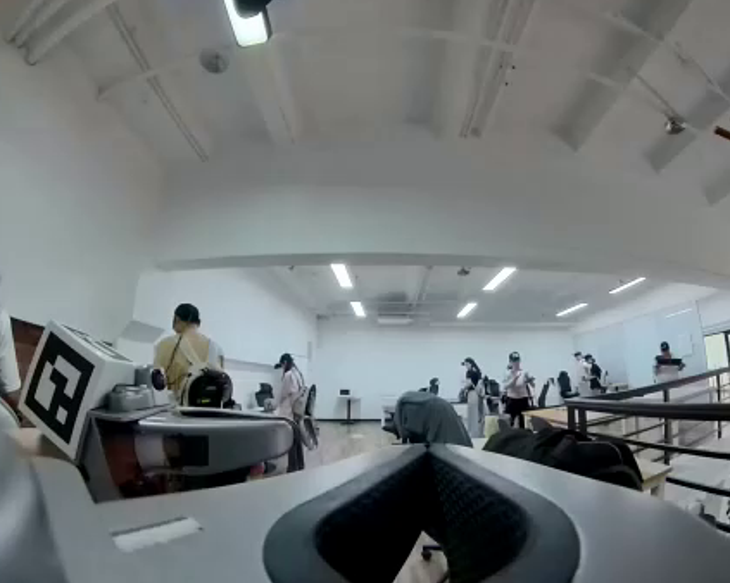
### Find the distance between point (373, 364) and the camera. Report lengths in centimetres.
about 567.3cm

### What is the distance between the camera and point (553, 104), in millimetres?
about 1841mm

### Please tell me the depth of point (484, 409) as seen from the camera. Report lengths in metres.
about 4.102m

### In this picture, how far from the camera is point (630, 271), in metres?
about 1.818m

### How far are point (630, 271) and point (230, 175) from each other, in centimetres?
about 405.6cm

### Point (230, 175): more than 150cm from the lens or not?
yep

